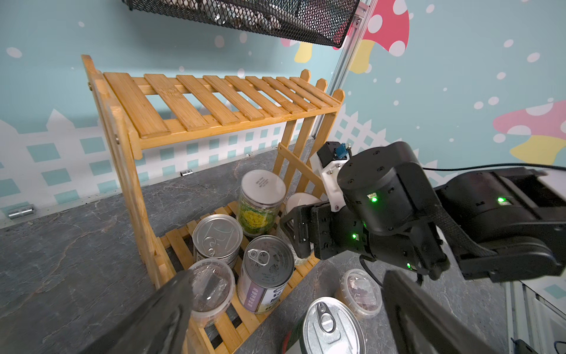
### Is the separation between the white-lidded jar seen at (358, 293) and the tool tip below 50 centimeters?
Yep

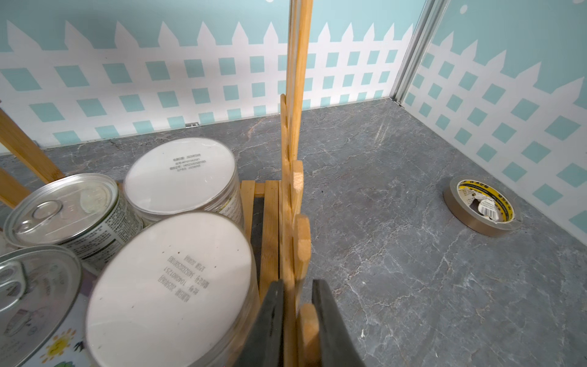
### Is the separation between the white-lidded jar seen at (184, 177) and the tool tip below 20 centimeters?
Yep

